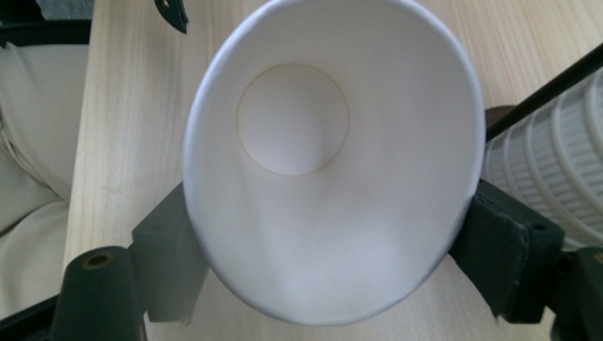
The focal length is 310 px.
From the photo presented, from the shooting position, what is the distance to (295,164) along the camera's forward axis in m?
0.144

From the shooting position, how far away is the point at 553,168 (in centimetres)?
12.2

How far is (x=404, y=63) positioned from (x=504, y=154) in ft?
0.315

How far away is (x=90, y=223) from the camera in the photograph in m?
0.174

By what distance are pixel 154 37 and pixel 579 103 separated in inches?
9.38

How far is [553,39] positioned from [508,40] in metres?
0.035

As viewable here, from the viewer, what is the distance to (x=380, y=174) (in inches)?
4.19

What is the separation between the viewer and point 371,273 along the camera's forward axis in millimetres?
86

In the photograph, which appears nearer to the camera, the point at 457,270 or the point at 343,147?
the point at 343,147

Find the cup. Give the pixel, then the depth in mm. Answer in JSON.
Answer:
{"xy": [327, 155], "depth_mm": 143}

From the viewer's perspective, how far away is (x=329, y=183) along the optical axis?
0.422 feet

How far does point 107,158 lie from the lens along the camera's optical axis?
186mm

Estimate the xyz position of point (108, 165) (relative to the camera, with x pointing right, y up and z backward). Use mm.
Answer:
(-115, 3, -185)

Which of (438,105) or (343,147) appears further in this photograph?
(343,147)

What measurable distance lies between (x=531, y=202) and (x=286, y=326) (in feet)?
0.435

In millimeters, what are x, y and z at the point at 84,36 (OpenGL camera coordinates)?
(-282, 175, -399)

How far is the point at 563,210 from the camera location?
124 mm

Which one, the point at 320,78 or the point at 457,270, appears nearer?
the point at 320,78
